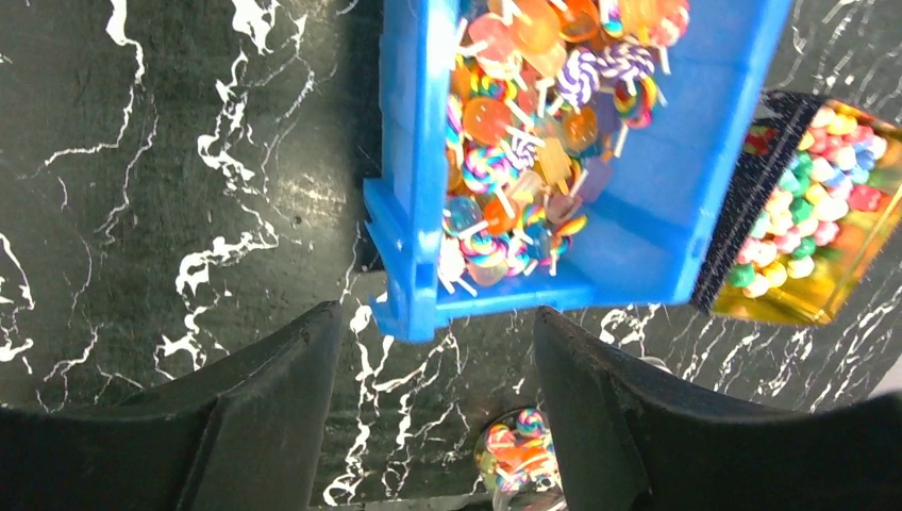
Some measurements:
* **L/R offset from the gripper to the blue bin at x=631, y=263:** 11.0 centimeters to the right
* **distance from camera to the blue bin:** 26.2 centimeters
